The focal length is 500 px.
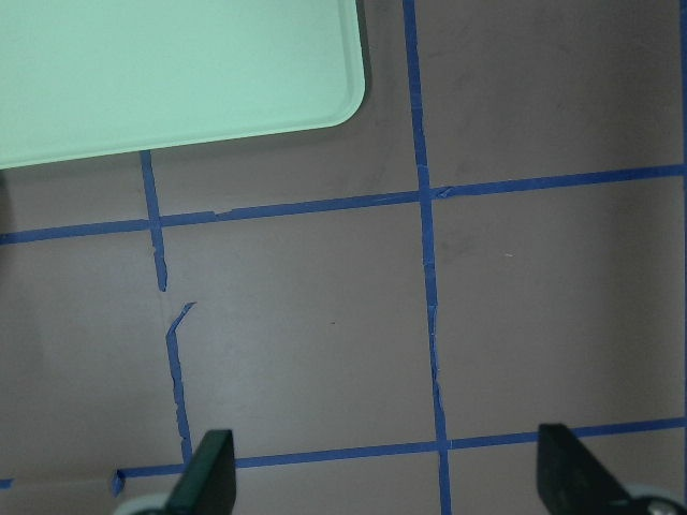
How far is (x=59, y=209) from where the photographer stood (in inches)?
17.61

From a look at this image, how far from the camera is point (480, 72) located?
43.0 cm

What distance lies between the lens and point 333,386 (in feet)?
1.537

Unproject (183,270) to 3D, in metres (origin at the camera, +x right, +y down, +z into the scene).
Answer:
(-0.148, 0.011, 0.454)

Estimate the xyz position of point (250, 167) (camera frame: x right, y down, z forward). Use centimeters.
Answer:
(-8.4, -8.1, 44.2)

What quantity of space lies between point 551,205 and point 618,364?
0.164 meters

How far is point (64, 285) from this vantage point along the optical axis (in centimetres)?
45.6

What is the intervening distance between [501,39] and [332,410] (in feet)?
1.199

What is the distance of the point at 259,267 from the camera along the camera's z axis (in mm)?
454

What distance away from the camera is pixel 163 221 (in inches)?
17.66

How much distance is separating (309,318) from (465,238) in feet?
0.522

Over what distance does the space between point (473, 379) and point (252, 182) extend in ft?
0.895

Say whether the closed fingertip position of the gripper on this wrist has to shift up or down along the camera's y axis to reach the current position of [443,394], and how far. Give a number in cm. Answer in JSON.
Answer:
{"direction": "down", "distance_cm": 6.9}

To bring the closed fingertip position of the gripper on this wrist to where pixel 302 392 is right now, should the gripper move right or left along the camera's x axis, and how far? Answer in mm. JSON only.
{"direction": "left", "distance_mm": 53}

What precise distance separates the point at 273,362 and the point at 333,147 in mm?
205

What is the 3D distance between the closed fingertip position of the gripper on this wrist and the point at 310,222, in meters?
0.305

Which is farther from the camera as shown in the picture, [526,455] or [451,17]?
[526,455]

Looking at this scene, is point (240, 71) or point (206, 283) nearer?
point (240, 71)

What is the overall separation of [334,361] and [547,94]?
30.4 centimetres

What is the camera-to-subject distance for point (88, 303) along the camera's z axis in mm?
459

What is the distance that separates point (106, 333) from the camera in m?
0.462

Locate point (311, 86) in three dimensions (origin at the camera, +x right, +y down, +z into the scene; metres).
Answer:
(-0.028, -0.148, 0.427)

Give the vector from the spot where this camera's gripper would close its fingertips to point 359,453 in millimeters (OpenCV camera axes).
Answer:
(1, 128, 317)

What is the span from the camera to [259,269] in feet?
1.490

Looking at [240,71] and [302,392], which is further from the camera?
[302,392]
